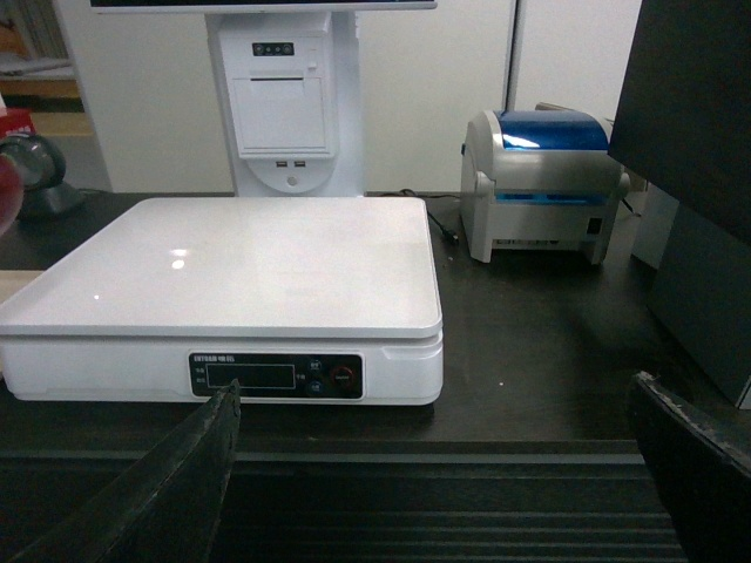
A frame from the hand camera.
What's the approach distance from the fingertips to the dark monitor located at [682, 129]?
31.5 centimeters.

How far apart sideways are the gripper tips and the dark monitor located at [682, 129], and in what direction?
Right: 21.8 centimeters.

